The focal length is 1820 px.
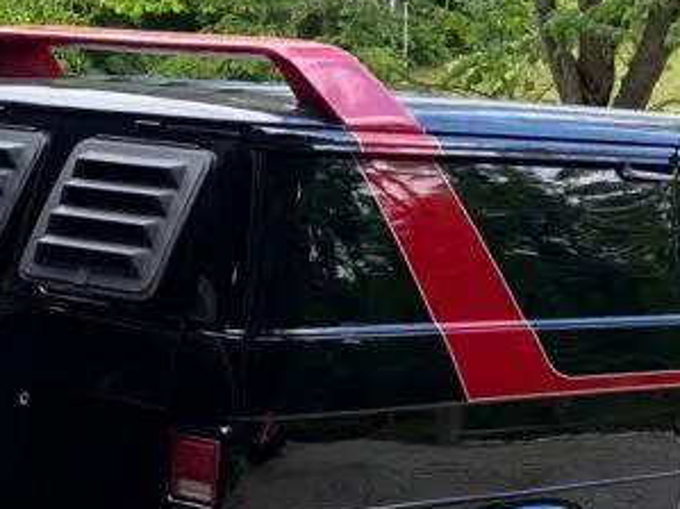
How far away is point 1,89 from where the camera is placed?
5600 mm

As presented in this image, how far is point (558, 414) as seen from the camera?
5.50 metres

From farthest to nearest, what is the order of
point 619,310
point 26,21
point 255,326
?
point 26,21 → point 619,310 → point 255,326

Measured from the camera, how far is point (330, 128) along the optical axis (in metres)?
5.03

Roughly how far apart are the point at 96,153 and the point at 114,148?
0.06 metres

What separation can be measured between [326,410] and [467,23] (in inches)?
367

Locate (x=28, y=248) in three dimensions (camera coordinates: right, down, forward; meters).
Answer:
(-0.88, -0.01, 5.22)

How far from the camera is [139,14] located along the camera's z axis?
1374 cm

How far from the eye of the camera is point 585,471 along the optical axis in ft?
18.4

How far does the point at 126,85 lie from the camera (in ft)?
18.5

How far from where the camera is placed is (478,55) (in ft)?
43.3

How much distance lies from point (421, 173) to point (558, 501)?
1.11m

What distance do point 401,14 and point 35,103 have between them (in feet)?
27.6

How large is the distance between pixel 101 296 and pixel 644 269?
186cm

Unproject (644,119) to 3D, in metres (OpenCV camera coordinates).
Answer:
(1.03, -0.46, 6.16)

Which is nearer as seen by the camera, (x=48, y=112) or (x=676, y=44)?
(x=48, y=112)

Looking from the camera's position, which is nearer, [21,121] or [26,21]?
[21,121]

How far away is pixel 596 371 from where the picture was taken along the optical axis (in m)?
5.63

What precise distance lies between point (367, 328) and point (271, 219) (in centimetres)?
42

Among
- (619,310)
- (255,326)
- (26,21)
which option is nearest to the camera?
(255,326)

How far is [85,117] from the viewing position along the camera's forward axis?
5.26 m

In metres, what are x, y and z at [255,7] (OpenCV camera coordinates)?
(-0.59, -1.76, 13.17)

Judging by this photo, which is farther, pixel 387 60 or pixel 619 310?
pixel 387 60
